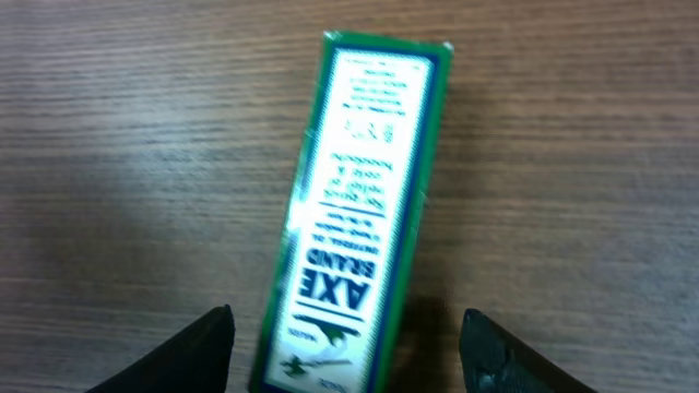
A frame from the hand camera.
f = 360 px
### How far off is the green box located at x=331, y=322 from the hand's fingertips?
about 15 millimeters

